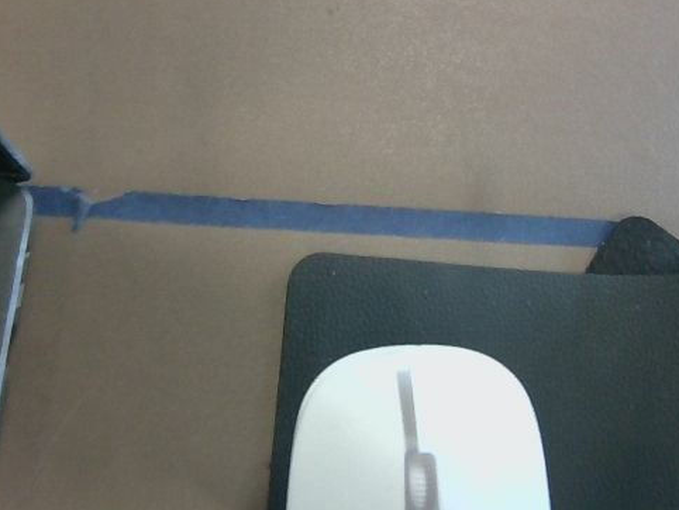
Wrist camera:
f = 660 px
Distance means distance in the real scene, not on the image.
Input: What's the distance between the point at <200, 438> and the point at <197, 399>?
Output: 1.2cm
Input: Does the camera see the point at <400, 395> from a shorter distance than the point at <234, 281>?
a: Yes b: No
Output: a
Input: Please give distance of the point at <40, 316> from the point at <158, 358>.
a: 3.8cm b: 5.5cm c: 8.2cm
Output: a
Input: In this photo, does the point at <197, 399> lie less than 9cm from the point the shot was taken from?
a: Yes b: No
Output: b
